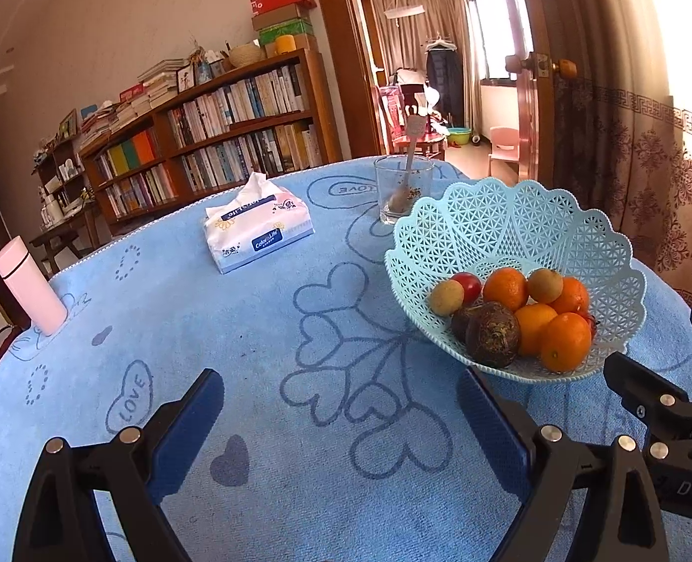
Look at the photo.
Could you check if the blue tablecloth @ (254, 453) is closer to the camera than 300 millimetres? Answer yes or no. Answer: Yes.
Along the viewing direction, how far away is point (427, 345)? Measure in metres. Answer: 0.220 metres.
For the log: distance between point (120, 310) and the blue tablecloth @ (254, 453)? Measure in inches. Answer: 11.1 inches.
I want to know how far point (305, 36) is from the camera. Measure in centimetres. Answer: 93.4 centimetres.
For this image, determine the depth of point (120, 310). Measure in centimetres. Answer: 31.4 centimetres.
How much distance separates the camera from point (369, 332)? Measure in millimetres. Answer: 238 millimetres.
